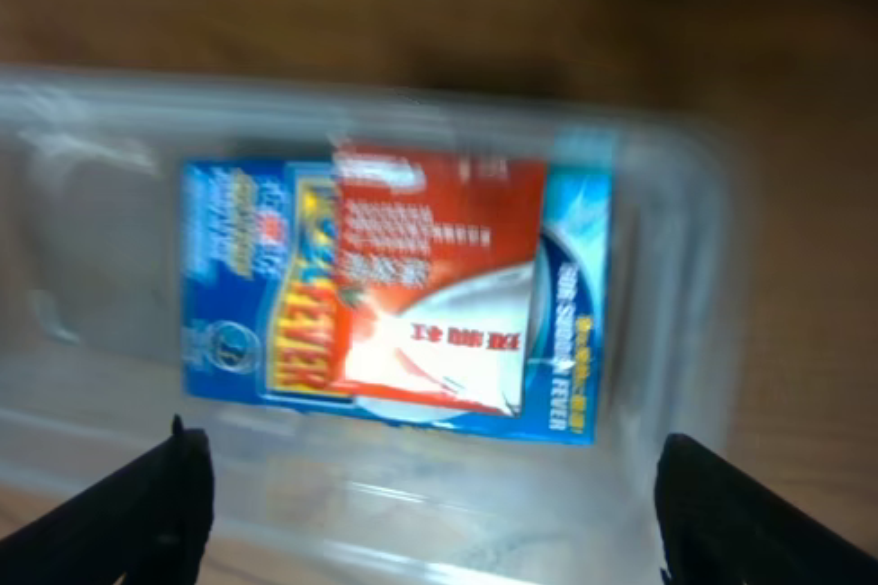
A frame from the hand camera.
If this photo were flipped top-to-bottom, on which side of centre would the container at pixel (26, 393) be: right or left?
Left.
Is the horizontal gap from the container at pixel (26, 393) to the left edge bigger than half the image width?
No.
